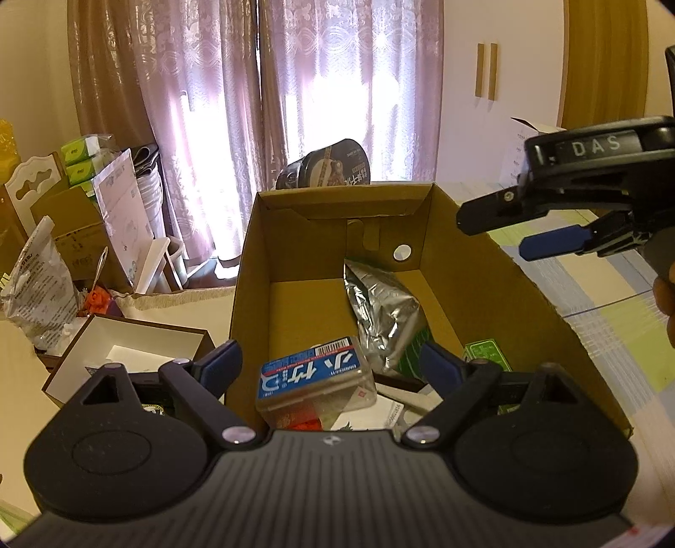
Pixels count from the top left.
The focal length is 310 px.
Tell me by how much the surface at column 291, row 108 is farther from the camera than the surface at column 434, row 186. Roughly is fine. Write numbers in words. nine hundred seventeen millimetres
how far is it the cardboard box at column 485, row 269 to the surface at column 301, row 519
Roughly is fine. Write numbers in words. two hundred seventy millimetres
What's the range from the camera to the cardboard box at column 485, row 269? Roughly is fine. Write numbers in words. two hundred sixty-three millimetres
